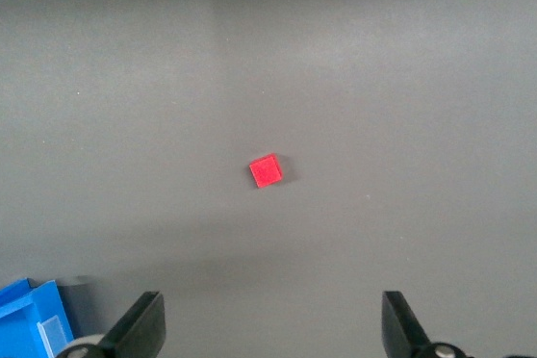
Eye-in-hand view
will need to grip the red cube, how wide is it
42 mm.
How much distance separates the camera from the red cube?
554 mm.
